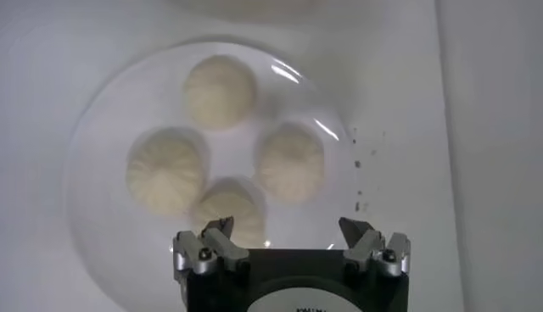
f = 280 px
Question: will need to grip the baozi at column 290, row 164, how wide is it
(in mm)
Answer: 84 millimetres

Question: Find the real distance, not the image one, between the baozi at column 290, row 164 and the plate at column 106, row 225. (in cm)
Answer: 21.2 centimetres

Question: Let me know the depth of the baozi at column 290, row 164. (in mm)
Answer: 342 millimetres

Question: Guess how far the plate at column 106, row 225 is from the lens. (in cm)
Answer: 28.9 centimetres

